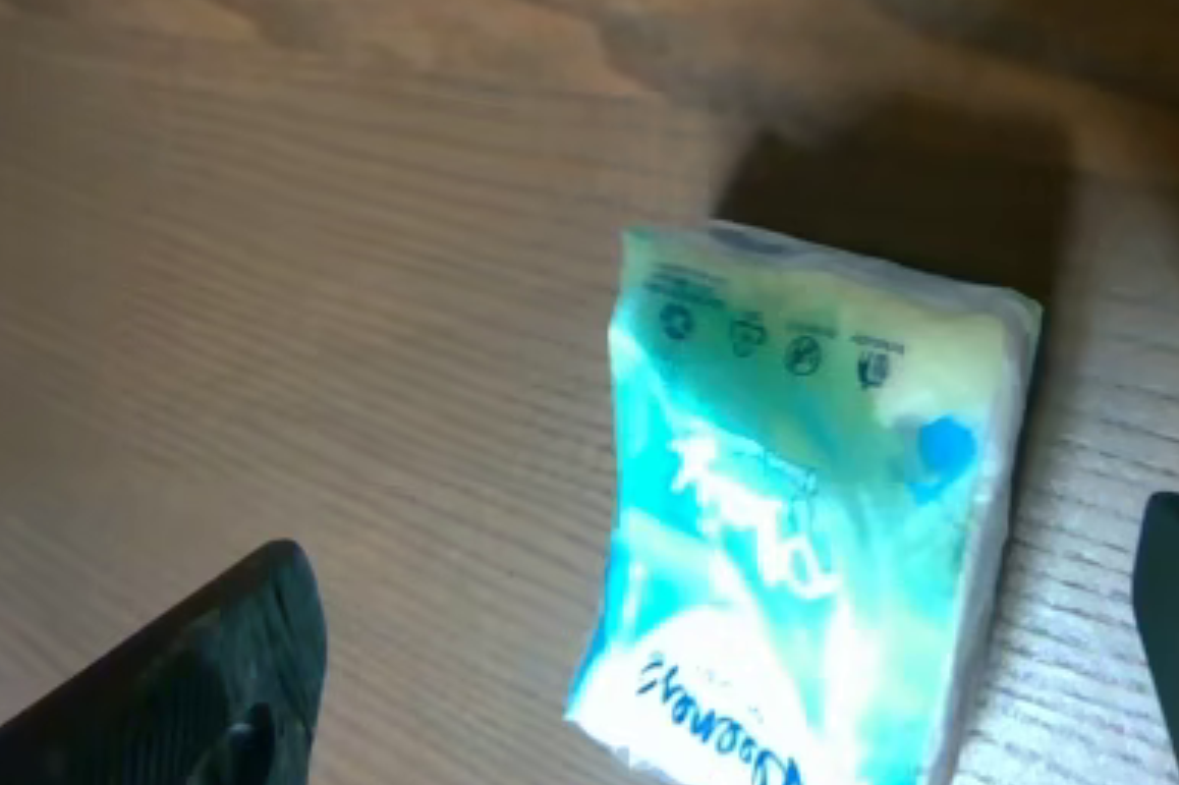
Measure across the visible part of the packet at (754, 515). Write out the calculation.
True size ≈ 4.9 cm
Edge pixels: (617, 494), (997, 555)
Size in pixels = √((997 − 617)² + (555 − 494)²) = 385 px
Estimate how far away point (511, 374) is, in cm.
17.3
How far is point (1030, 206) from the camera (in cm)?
12.9
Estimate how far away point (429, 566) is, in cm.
18.8
